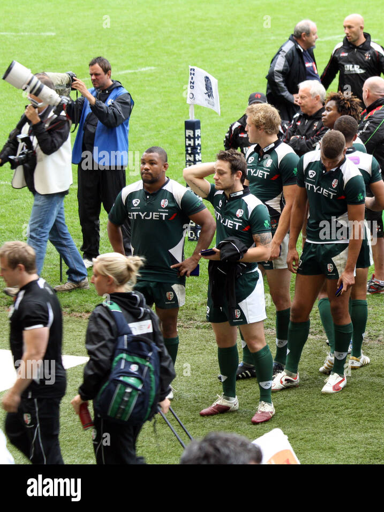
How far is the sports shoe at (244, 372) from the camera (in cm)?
1476.6
